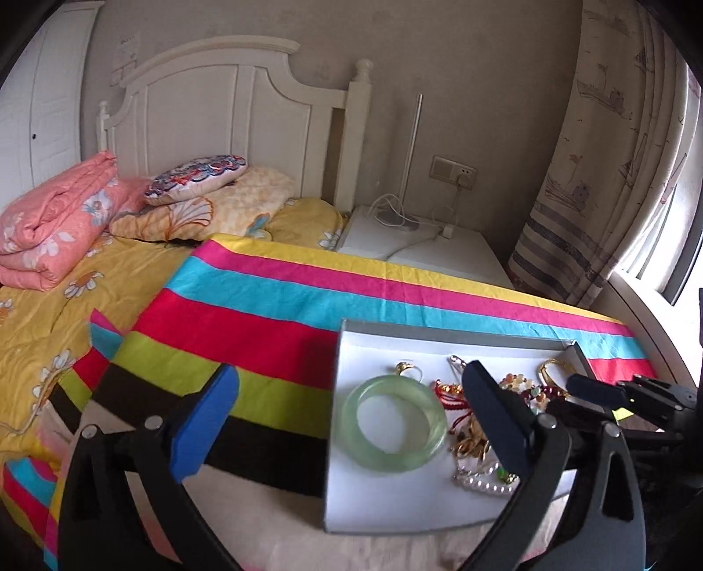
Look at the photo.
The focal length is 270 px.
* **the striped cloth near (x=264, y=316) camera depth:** 262 mm.
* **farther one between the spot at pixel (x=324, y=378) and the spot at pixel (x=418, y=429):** The spot at pixel (x=324, y=378).
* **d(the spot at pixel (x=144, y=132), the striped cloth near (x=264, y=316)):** 1355 mm.
